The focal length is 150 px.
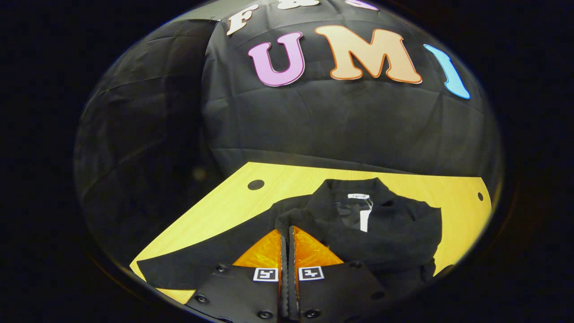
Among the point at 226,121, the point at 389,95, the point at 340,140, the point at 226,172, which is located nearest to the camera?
the point at 389,95

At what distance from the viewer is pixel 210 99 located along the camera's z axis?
680 millimetres

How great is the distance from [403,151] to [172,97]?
104.2 centimetres

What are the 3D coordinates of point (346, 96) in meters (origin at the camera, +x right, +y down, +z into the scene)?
(0.216, -0.310, 0.413)

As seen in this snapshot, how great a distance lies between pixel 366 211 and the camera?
0.250 metres

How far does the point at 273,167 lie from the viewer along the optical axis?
465 mm

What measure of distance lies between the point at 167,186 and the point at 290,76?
2.655ft

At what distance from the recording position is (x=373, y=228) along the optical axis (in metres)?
0.213

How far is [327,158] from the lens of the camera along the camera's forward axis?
0.579 m

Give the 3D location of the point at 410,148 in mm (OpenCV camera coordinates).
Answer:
(441, -108, 371)

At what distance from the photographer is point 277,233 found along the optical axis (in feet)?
0.402

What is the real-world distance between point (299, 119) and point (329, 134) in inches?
5.45

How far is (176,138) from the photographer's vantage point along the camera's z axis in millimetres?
584

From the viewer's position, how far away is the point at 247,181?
0.403 metres

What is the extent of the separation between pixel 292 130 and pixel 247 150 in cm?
29.7

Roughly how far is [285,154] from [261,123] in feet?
0.670

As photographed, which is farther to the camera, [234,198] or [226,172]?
[226,172]

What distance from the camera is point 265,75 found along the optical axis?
50.6 centimetres

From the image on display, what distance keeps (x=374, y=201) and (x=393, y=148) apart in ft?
0.981

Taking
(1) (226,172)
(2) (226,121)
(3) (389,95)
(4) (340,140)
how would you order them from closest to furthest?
(3) (389,95) < (4) (340,140) < (2) (226,121) < (1) (226,172)

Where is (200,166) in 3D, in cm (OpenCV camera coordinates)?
(-50.0, -6.3, 77.9)

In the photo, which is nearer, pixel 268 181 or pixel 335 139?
pixel 268 181

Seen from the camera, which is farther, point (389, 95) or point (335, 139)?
point (335, 139)
